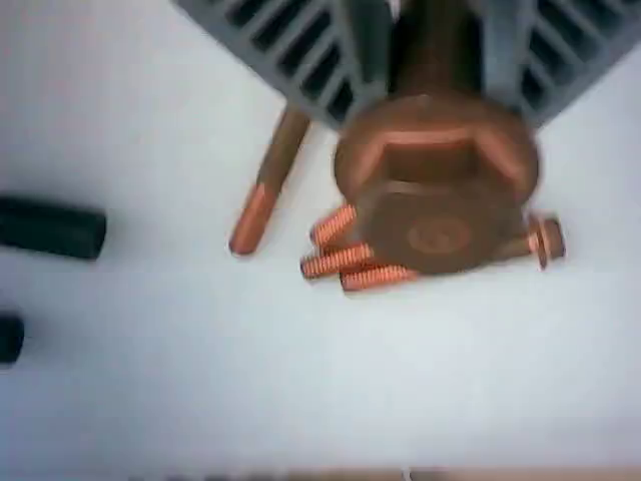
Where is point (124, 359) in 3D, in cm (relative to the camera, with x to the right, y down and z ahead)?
(-11.8, 7.9, 29.1)

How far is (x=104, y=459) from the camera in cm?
27.4

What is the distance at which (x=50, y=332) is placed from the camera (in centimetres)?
29.5

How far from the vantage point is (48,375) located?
28.7cm

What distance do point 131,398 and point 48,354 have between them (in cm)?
6.2

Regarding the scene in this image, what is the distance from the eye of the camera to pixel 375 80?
0.225 ft

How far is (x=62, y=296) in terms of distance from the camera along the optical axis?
30.2 centimetres

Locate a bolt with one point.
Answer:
(436, 189)

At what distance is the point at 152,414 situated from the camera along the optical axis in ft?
0.93

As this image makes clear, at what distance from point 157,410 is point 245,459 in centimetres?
6.2

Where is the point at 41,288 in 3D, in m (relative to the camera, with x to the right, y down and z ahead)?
(-0.177, 0.035, 0.303)

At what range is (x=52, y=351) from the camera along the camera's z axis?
29.2 cm

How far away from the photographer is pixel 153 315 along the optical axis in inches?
11.79

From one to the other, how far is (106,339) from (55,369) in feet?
0.12

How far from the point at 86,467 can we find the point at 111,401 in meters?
0.04
